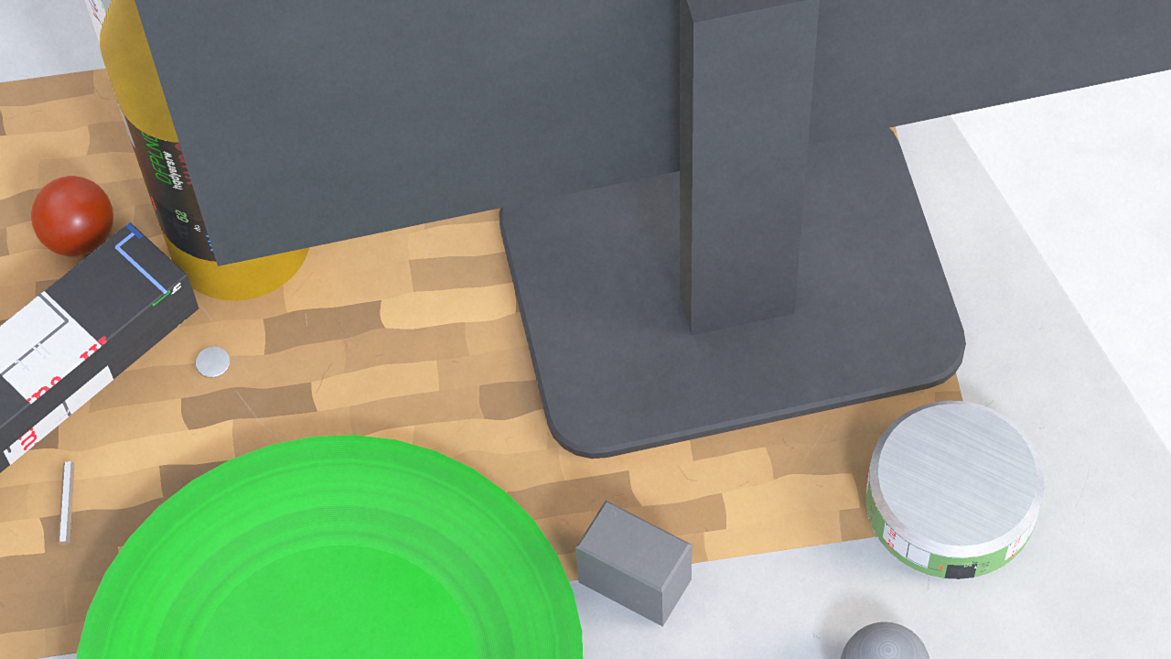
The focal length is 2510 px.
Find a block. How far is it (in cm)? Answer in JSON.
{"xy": [634, 563], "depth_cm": 119.3}
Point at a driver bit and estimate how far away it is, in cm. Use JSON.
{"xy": [66, 503], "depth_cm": 126.2}
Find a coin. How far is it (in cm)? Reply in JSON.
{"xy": [212, 361], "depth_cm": 130.3}
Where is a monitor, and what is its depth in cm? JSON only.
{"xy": [621, 107], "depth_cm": 114.7}
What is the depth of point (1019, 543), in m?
1.218
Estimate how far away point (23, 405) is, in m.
1.255
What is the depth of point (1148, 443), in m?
1.265
